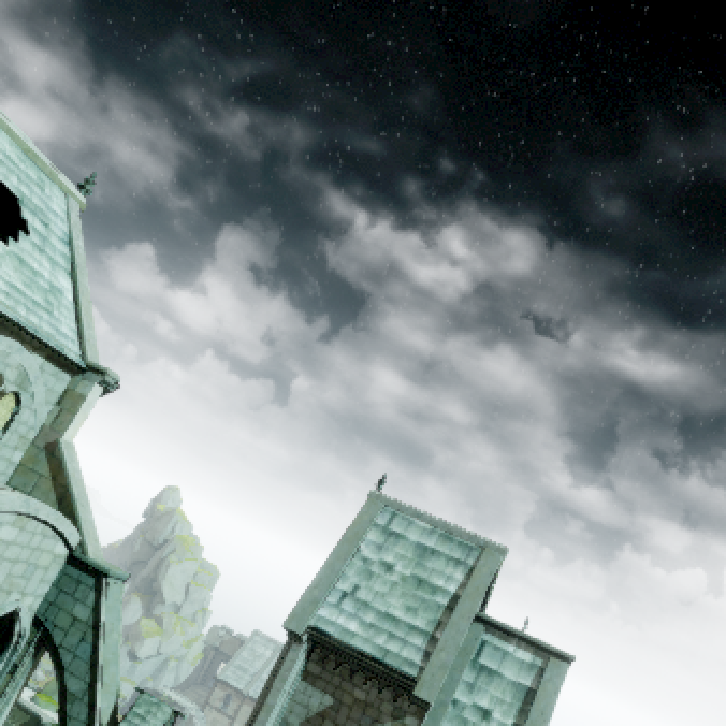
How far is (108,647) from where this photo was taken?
62.0ft

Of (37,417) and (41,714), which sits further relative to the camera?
(41,714)

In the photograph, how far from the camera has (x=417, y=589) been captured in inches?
919

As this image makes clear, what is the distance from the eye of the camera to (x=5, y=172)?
2248cm

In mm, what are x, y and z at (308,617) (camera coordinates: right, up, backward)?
(-1770, -8574, -22494)

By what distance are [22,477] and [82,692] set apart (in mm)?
6910

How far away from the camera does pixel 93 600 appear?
19239mm

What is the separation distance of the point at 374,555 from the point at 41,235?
1558cm

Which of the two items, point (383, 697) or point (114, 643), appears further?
point (383, 697)

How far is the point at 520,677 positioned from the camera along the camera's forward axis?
22.3m

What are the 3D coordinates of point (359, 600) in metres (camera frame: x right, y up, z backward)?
(-0.05, -8.24, -23.12)

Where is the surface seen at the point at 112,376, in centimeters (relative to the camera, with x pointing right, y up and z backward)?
(-800, -56, -2263)

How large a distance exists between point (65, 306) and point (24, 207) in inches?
129

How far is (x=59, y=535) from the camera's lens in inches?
763

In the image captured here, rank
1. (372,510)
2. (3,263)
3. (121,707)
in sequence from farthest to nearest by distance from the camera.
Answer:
(121,707) > (372,510) > (3,263)

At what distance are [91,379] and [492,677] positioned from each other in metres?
16.5

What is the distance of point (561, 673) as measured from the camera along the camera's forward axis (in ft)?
72.6

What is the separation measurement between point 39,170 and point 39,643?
1555cm

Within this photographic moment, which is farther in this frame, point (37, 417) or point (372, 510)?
point (372, 510)

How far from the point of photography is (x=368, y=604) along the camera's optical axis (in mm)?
22989

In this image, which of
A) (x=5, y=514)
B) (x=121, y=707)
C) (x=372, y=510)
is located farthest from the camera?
(x=121, y=707)

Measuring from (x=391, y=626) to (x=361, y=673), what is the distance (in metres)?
1.77

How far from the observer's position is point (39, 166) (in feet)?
81.2
